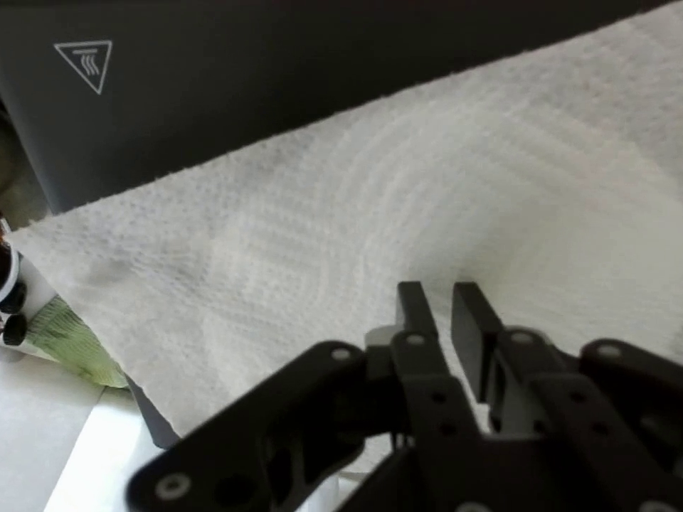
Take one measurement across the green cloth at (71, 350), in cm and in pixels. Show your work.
Real size ≈ 9.6 cm
Endpoints: (37, 313), (103, 385)
Size in the image = √((103 − 37)² + (385 − 313)²) = 98 px
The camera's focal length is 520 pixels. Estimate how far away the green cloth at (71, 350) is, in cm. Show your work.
Depth = focal length × real size / size in the image = 520 × 9.6 / 98 = 50.9 cm
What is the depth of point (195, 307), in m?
0.18
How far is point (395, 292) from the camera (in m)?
0.17
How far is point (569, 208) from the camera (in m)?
0.16
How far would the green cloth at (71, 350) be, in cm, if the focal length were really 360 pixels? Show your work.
Depth = focal length × real size / size in the image = 360 × 9.6 / 98 = 35.3 cm
